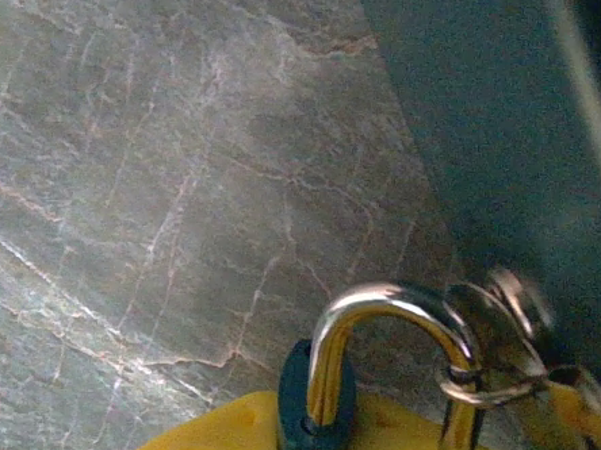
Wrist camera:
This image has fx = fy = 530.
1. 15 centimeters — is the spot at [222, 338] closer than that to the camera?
Yes.
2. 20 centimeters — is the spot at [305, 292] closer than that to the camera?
Yes.
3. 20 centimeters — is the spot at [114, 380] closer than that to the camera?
Yes.
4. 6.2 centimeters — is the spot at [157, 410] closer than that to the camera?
No.
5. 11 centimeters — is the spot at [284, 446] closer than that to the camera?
Yes.
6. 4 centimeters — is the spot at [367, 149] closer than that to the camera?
No.
